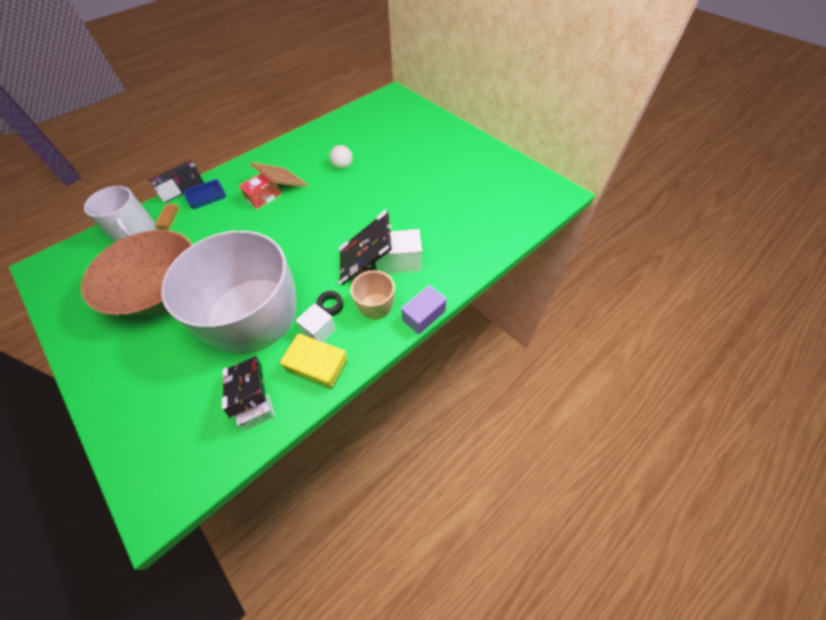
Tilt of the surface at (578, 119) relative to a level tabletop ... 90°
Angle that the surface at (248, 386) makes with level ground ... 27°
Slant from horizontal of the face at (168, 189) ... 90°
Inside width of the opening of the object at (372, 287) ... 8 cm
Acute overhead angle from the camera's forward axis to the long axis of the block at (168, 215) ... 2°
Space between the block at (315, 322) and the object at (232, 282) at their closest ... 2 cm
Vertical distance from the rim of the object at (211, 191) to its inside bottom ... 1 cm
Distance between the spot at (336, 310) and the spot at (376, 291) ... 9 cm
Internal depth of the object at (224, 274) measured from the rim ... 13 cm
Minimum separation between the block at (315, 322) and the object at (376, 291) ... 5 cm
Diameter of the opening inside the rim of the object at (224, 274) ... 20 cm
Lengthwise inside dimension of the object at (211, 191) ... 7 cm
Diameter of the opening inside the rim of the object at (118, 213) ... 9 cm
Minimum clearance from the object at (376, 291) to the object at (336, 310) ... 3 cm
